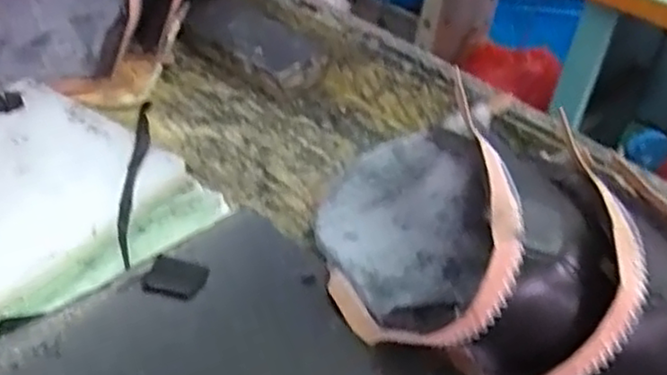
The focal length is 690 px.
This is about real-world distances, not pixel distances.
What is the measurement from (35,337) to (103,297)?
0.048 m

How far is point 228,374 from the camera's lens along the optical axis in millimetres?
420

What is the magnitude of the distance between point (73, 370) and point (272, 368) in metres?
0.119

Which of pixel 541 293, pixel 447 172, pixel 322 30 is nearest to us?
pixel 541 293

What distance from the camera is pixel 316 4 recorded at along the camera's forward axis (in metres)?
0.750

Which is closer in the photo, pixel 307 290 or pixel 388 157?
pixel 307 290

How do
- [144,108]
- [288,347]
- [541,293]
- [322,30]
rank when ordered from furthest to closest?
[322,30] > [144,108] > [288,347] > [541,293]

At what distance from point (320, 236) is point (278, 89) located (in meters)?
0.238

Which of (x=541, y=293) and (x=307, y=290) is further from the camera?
(x=307, y=290)

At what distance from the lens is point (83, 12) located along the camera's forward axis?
705 mm

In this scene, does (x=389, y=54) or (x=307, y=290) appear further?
(x=389, y=54)

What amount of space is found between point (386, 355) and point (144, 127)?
325 millimetres

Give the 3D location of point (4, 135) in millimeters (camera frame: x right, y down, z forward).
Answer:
(-283, -44, 583)

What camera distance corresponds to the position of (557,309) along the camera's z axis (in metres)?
0.400

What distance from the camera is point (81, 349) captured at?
1.379 feet

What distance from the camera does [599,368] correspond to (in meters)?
0.398

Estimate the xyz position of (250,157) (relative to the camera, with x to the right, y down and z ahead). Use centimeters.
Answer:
(-7.8, -2.8, 64.4)

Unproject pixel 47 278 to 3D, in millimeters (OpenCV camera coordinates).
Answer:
(-207, 66, 491)

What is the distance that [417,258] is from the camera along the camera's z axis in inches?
19.44

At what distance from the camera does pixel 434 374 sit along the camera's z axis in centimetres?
44.2

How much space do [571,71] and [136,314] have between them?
1103 mm

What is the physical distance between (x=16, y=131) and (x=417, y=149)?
34.5 cm

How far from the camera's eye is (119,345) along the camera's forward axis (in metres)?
0.425
